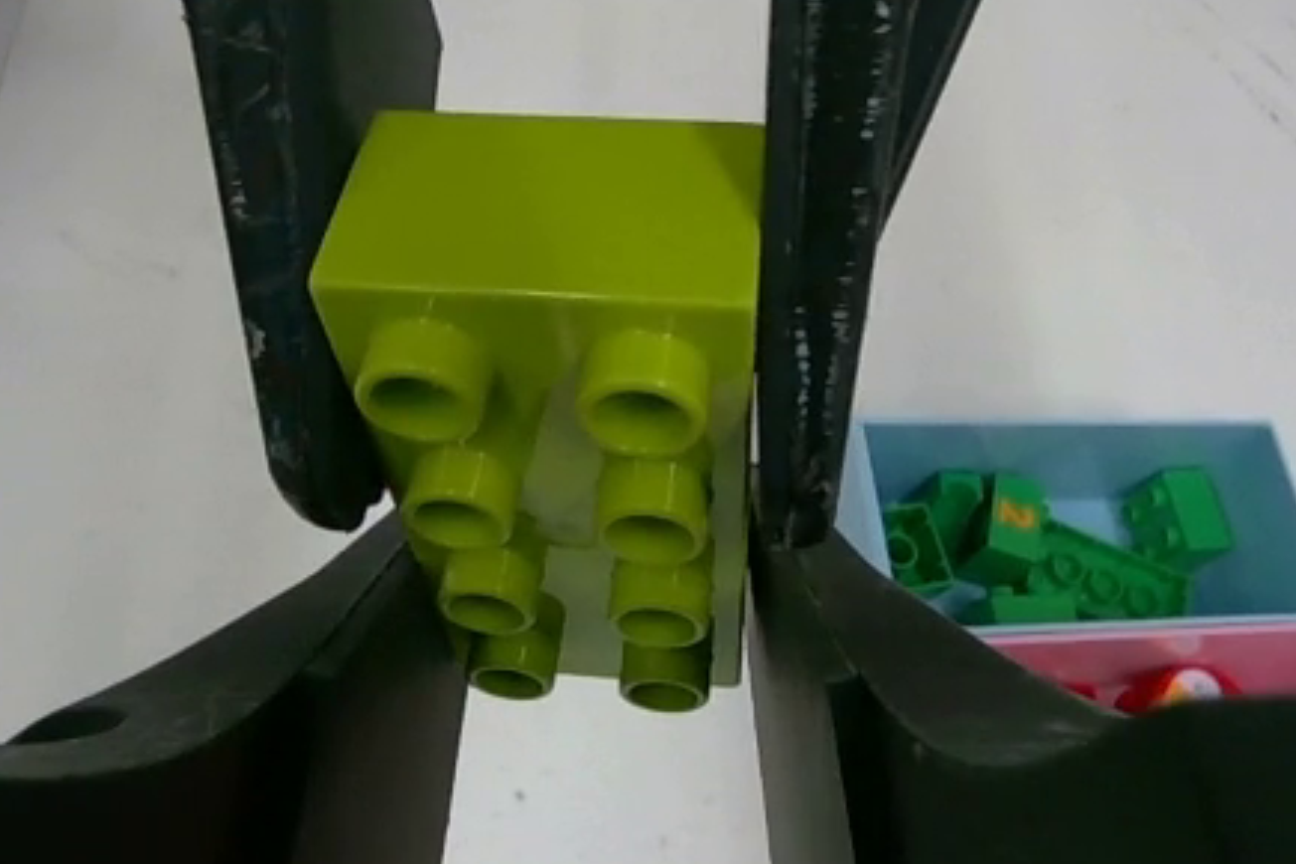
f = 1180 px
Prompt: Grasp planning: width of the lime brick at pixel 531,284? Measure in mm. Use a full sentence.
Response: From the image, the width of the lime brick at pixel 531,284 is estimated at 30 mm.

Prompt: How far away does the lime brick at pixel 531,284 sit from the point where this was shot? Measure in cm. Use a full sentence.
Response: From the viewpoint of this photo, the lime brick at pixel 531,284 is 8 cm away.

